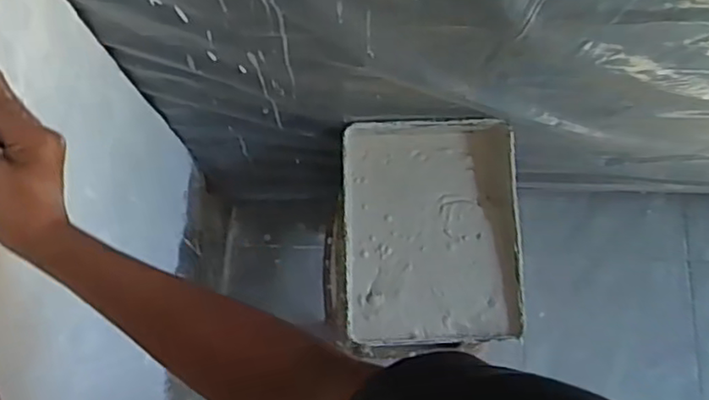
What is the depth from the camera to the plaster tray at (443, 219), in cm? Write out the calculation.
Edges: (432, 120), (432, 343)
Actual span across the view ≈ 36.4 cm
Span in the image = 343 - 120 = 223 px
Focal length ≈ 640 px
Distance = focal length · actual span / span in the image = 640 · 36.4 / 223 = 104.5 cm
